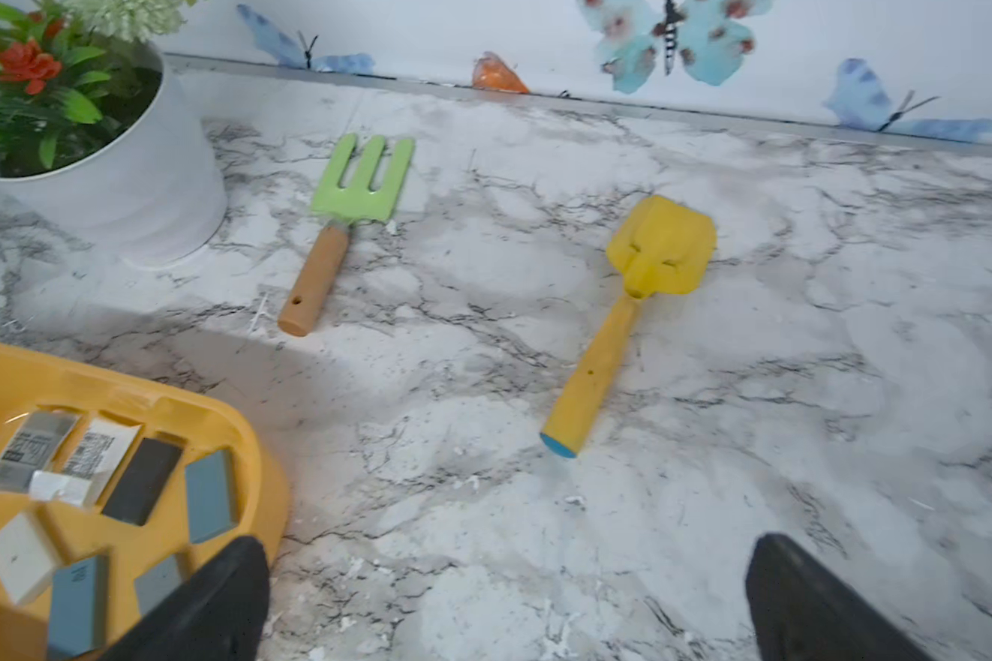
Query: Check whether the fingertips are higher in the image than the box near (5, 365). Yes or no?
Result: No.
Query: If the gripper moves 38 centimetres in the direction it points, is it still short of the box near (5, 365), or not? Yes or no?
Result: no
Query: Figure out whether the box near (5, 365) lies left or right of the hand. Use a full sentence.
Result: Relative to my fingers, the box near (5, 365) is on my left.
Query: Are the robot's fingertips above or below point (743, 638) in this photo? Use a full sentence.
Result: In the photo, the robot's fingertips are above point (743, 638).
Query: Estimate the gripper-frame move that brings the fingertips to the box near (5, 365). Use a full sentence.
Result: In the gripper frame, the offset from the fingertips to the box near (5, 365) is 30.5 centimetres to the left, 9.5 centimetres down and 19.2 centimetres forward.
